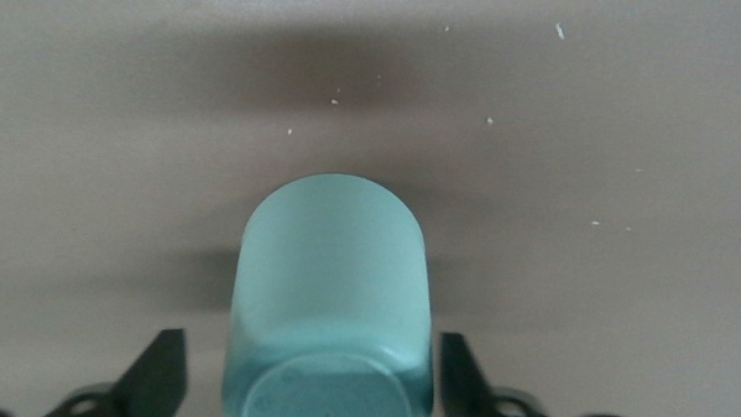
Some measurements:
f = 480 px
Prompt: Let me know the depth of the light blue cup. I need it in cm. Reply in plain English.
Response: Estimated at 11.8 centimetres.

Prompt: Tell me the sideways distance I'd have to cover to line up with the light blue cup. I need it in cm. Reply in plain English.
Response: About 0.5 centimetres to the right, I think.

